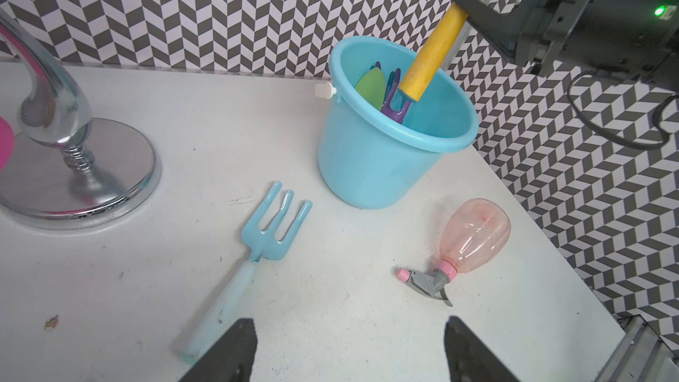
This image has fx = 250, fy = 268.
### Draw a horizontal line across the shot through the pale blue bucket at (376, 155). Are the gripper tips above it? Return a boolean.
False.

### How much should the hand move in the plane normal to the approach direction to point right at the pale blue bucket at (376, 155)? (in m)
0.058 m right, then 0.040 m down.

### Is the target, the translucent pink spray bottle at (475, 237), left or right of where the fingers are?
Right.

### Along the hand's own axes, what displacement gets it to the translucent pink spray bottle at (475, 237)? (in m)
0.221 m right, then 0.171 m down, then 0.250 m forward.

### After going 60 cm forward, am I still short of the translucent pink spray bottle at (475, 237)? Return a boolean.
False

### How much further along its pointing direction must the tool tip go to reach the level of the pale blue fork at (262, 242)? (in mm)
197 mm.

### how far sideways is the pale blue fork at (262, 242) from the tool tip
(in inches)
3.6 in left.

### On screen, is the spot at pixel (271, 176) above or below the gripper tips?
Above.

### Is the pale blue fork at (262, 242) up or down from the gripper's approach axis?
Down.

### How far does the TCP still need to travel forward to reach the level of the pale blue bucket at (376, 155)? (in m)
0.242 m.

